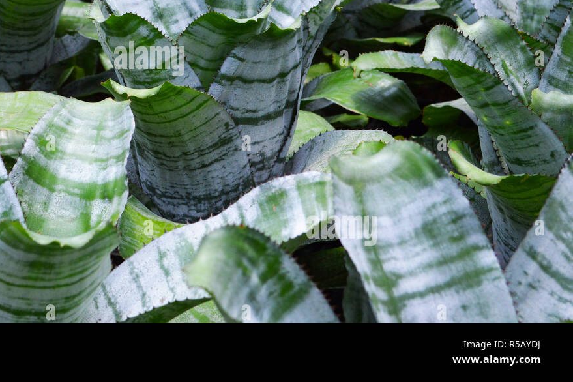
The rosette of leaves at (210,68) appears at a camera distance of 5ft.
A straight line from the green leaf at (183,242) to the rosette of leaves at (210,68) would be 1ft long.
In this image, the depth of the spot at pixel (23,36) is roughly 6ft.
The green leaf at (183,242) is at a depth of 4ft.
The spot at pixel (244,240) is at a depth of 4ft.
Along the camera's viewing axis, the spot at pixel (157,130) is 5ft out.
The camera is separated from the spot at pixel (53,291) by 4ft.
